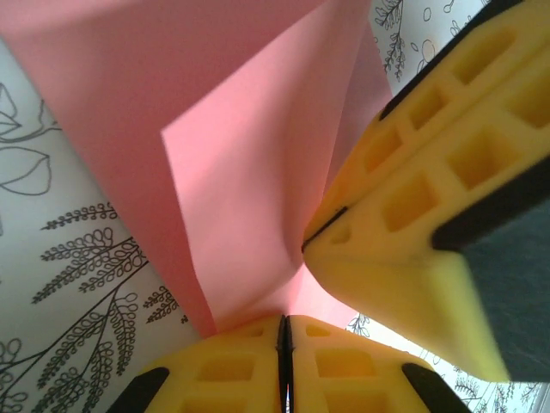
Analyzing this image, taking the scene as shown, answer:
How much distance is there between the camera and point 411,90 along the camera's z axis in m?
0.074

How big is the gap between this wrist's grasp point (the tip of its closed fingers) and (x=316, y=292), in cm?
1.5

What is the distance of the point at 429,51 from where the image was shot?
132 mm

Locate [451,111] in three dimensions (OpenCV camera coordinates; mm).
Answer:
(30, -17, 58)

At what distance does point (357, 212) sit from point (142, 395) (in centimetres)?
5.0

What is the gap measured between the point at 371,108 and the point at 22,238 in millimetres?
102

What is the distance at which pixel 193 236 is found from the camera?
0.075 meters

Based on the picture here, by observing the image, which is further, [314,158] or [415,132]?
[314,158]

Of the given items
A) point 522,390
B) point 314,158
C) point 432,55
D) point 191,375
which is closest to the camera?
point 191,375

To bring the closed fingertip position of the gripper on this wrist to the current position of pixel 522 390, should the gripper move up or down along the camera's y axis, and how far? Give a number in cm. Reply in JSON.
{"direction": "down", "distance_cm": 8.0}

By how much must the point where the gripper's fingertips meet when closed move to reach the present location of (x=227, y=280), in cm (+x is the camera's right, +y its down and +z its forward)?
(-1.4, -1.7, -1.3)

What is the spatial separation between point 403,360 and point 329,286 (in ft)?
0.068

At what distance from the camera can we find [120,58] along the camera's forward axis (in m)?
0.067

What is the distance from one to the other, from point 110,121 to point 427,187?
61 mm

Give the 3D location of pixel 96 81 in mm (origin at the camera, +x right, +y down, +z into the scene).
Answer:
(-35, -24, 65)

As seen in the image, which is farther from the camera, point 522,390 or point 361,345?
point 522,390

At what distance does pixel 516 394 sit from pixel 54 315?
0.252m

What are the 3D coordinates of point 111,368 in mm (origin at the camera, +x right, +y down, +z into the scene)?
(-35, 34, 70)

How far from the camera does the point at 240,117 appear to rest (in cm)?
8.1

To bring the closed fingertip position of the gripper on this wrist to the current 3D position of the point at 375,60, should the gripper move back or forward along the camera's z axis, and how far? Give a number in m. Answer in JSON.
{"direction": "forward", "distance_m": 0.020}

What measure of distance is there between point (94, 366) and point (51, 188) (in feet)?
0.122

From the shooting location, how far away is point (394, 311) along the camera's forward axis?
6.0 centimetres

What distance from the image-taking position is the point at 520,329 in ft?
0.158

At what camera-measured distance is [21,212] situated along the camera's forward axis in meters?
0.060

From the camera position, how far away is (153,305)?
7.5 centimetres

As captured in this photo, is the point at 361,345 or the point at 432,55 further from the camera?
the point at 432,55

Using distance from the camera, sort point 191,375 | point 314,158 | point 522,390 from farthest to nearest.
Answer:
1. point 522,390
2. point 314,158
3. point 191,375
